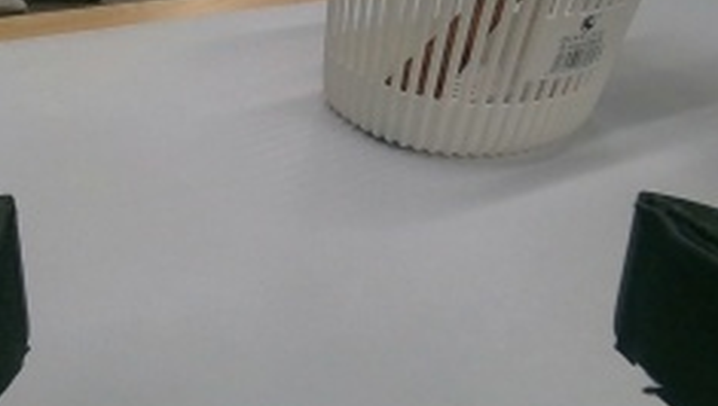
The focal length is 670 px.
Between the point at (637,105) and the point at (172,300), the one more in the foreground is the point at (172,300).
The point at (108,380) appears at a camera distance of 0.194 m.
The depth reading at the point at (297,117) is 0.341 m.
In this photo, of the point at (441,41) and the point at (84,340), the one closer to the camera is the point at (84,340).
